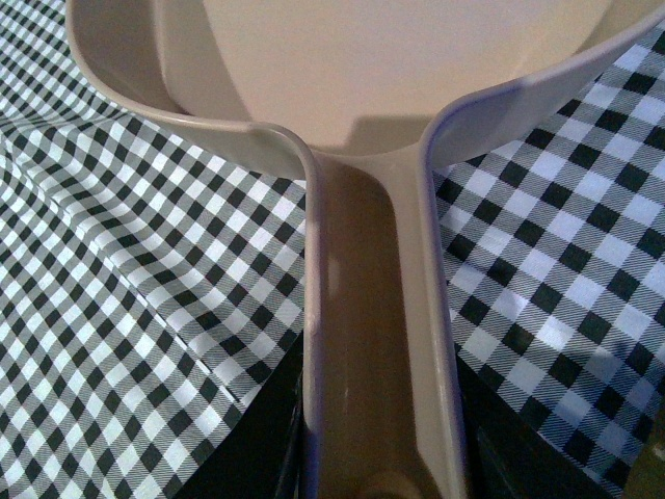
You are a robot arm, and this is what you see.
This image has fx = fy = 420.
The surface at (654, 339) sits 15.3 cm from the camera.
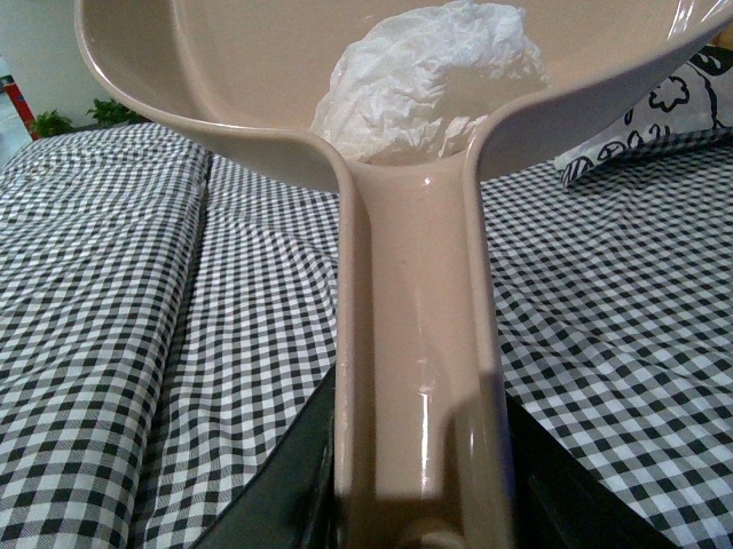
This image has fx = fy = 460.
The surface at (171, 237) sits 68.7 cm from the camera.
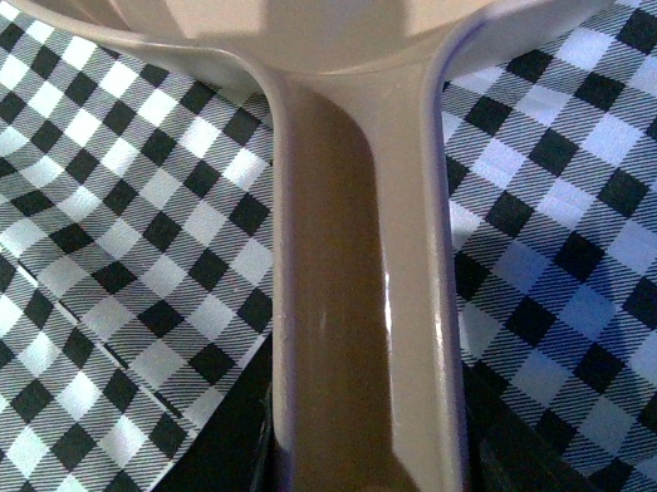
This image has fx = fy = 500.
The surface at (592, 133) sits 13.7 cm from the camera.
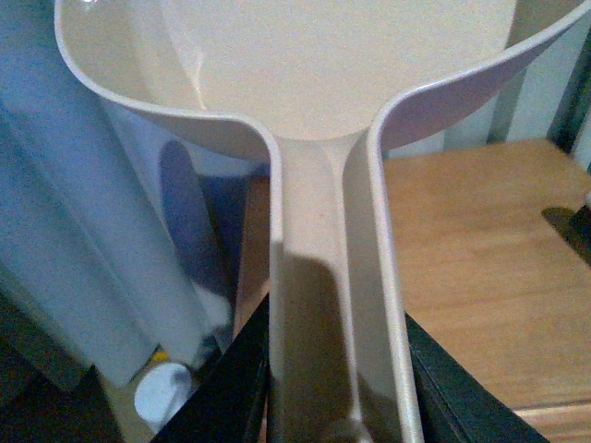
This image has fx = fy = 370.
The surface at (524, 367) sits 34.5 cm from the camera.
